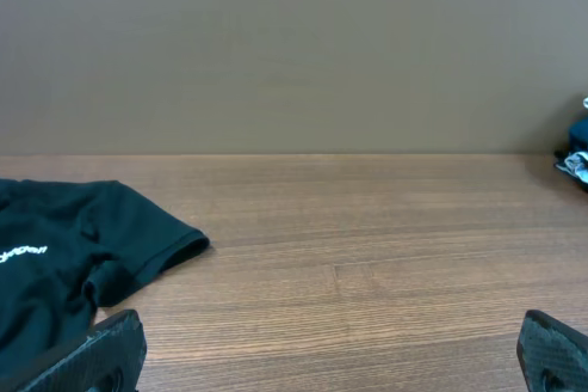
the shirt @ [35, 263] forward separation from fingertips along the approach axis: 20.8 centimetres
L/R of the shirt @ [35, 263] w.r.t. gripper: left
